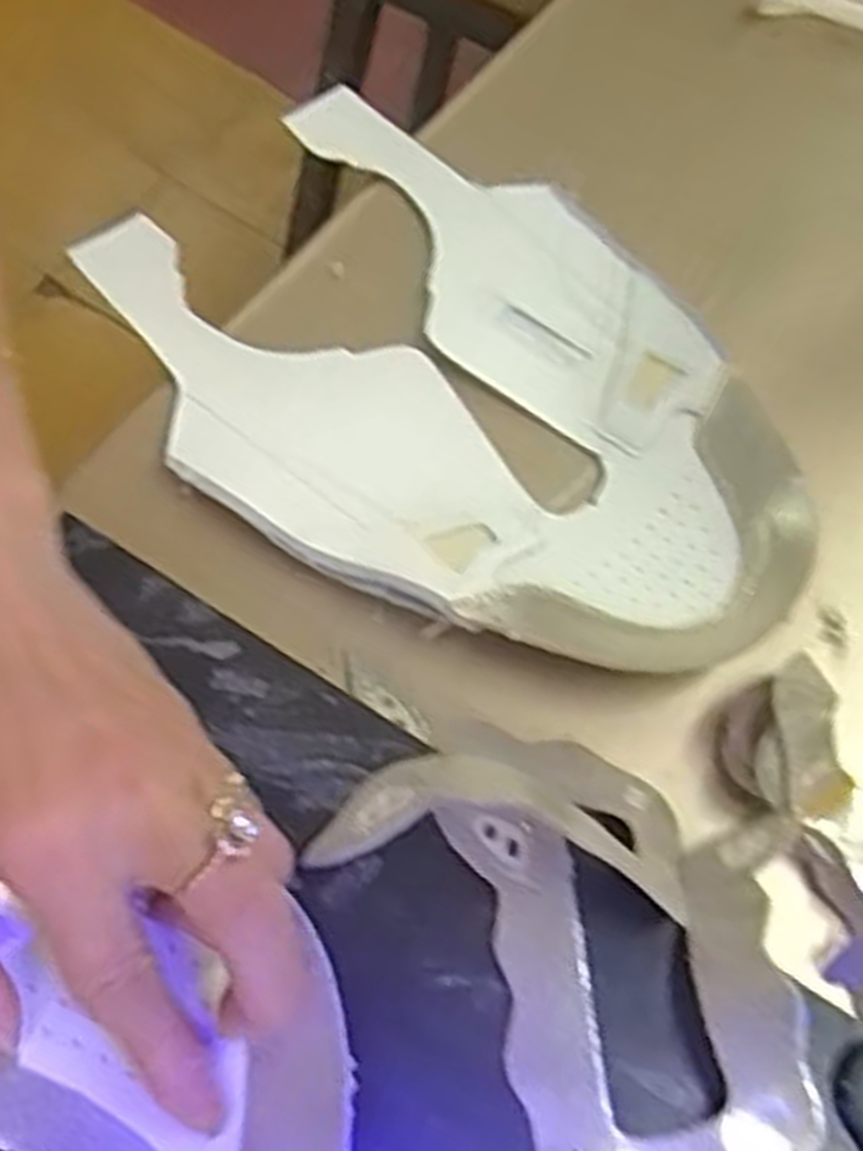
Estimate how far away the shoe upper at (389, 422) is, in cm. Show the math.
Edge pixels: (123, 218), (746, 650)
Real size: about 25.6 cm
Size in the image = sqrt((746 - 123)^2 + (650 - 218)^2) = 758 px
Focal length: about 1160 px
Depth = focal length * real size / size in the image = 1160 * 25.6 / 758 = 39.2 cm
